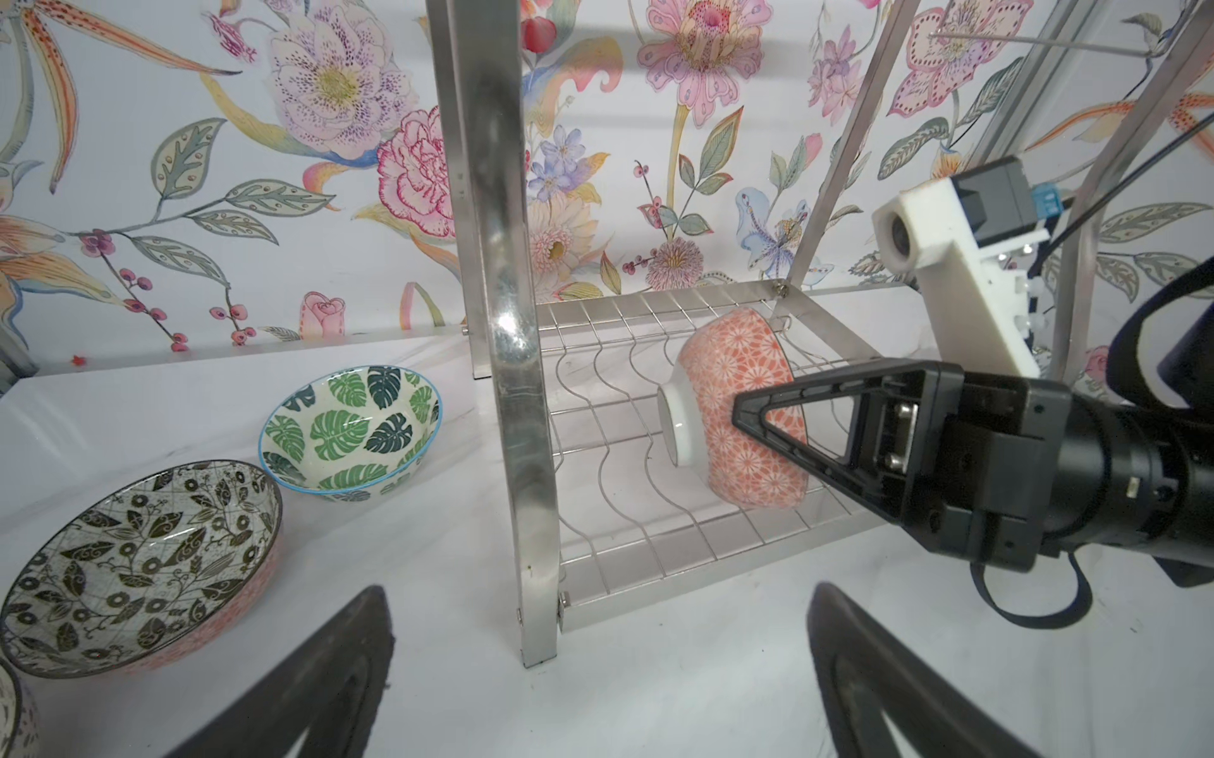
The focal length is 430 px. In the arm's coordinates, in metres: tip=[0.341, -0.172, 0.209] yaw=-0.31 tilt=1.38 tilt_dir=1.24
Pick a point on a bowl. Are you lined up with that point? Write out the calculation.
Bowl: pixel (729, 366)
Going straight down, the gripper lands: below the picture
Gap right in the picture ≈ 0.066 m
Gap up in the picture ≈ 0.123 m
Picture right, in the arm's axes = (cos(yaw), sin(yaw)) = (cos(-0.31), sin(-0.31)) = (0.952, -0.305)
Picture up, in the arm's axes = (-sin(yaw), cos(yaw)) = (0.305, 0.952)
Move = gap right × picture right + gap up × picture up = 0.066 × (0.952, -0.305) + 0.123 × (0.305, 0.952) = (0.100, 0.097) m
New position = tip + move = (0.341, -0.172) + (0.100, 0.097) = (0.441, -0.075) m
Distance to move = √(0.100² + 0.097²) = 0.139 m
Lined up (within 0.02 m)? 0.139 ≥ 0.02, so no
